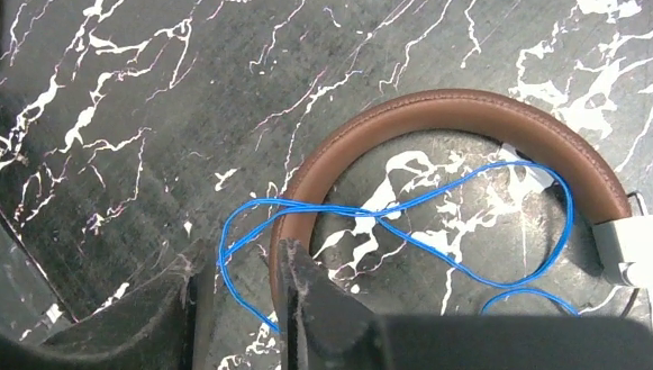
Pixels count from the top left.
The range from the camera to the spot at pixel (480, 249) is 0.236m.
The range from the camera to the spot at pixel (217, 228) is 0.264m.
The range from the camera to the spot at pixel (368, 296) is 0.246m.
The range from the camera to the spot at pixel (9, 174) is 0.296m.
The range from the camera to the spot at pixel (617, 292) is 0.224m.
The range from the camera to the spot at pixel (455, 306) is 0.237m.
